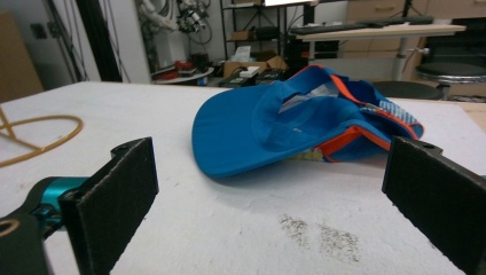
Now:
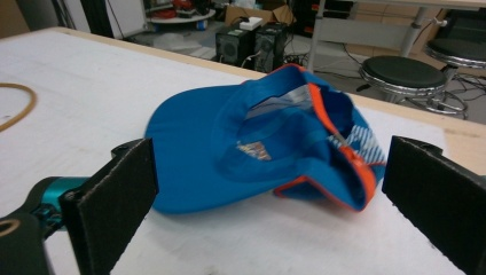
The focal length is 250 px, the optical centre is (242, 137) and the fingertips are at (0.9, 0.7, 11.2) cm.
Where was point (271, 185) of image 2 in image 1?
[319, 141]
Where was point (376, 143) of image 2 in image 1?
[405, 111]
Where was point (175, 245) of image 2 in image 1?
[245, 204]
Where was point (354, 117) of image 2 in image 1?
[378, 97]
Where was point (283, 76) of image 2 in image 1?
[305, 77]
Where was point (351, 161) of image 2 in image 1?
[389, 118]
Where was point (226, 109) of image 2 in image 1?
[261, 104]
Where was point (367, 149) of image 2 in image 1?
[398, 116]
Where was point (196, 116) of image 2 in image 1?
[235, 111]
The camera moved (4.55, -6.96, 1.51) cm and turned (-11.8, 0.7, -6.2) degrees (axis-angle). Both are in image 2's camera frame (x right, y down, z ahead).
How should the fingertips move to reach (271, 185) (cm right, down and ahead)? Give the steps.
Match in image 1: (319, 141)
Lens distortion: small
Corrected for the turn = (319, 141) rotated by (11.8, -0.7, 6.2) degrees = (319, 97)
Disparity in y = 97 − 185 = -88 px
Pixels from centre = 97 − 137 = -40 px
Depth = (focal length × move down − pixels from centre × move ahead) ÷ disparity = (250 × (-6.96) − (-40) × 1.51) ÷ (-88) = (-1740 − (-60.4)) ÷ (-88) = -1679.6 ÷ (-88) = 19.1 cm
Right of the camera = (x − centre x) × depth ÷ focal length = (271 − 242) × 19.1 ÷ 250 = 2.2 cm
Down from the camera = (y − centre y) × depth ÷ focal length = (185 − 137) × 19.1 ÷ 250 = 3.7 cm
From the fingertips = (right, down, depth) − fingertips = (2.2, 3.7, 19.1) − (0.9, 0.7, 11.2) = (1.3, 3.0, 7.9) cm
If I closed now, would that point be between the fingertips? no
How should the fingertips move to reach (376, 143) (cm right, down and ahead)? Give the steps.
Match in image 1: (405, 111)
Lens distortion: small
Corrected for the turn = (405, 111) rotated by (11.8, -0.7, 6.2) degrees = (411, 76)
Disparity in y = 76 − 143 = -67 px
Pixels from centre = 76 − 137 = -61 px
Depth = (focal length × move down − pixels from centre × move ahead) ÷ disparity = (250 × (-6.96) − (-61) × 1.51) ÷ (-67) = (-1740 − (-92.11)) ÷ (-67) = -1647.89 ÷ (-67) = 24.6 cm
Right of the camera = (x − centre x) × depth ÷ focal length = (376 − 242) × 24.6 ÷ 250 = 13.2 cm
Down from the camera = (y − centre y) × depth ÷ focal length = (143 − 137) × 24.6 ÷ 250 = 0.6 cm
From the fingertips = (right, down, depth) − fingertips = (13.2, 0.6, 24.6) − (0.9, 0.7, 11.2) = (12.3, -0.1, 13.4) cm
If I closed now, would that point be between the fingertips? no
